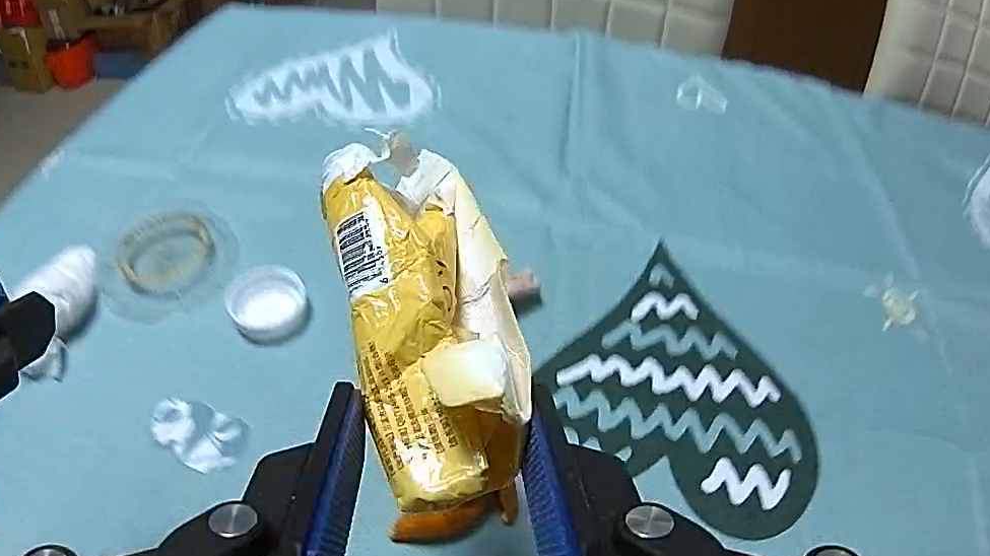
> Considering only the image's vertical axis, to reach the yellow wrapper, which way does the barcode need to move?
down
> Is the yellow wrapper less than 2 cm wide from edge to edge?
no
